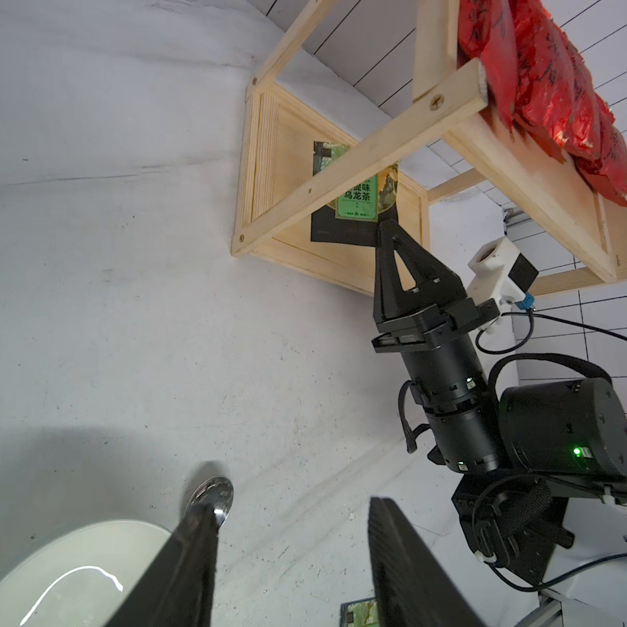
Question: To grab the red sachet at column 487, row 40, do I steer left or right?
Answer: Right

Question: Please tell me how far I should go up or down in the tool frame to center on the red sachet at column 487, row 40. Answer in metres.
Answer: Up: 0.122 m

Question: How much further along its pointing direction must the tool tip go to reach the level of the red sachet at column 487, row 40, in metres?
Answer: 0.143 m

